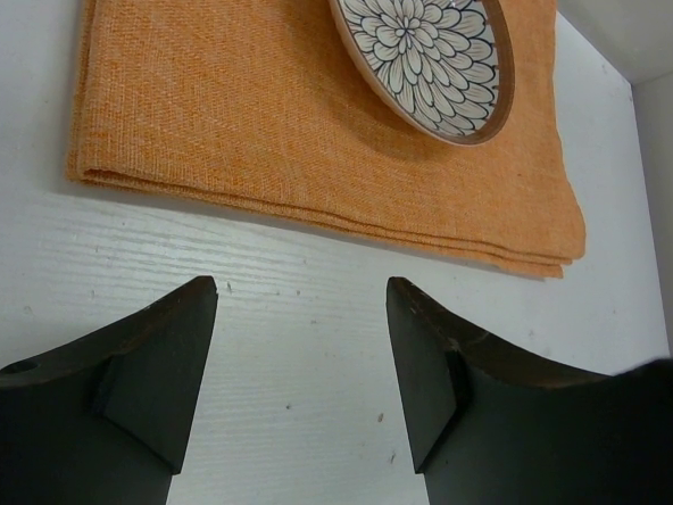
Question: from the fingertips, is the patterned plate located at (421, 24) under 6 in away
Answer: no

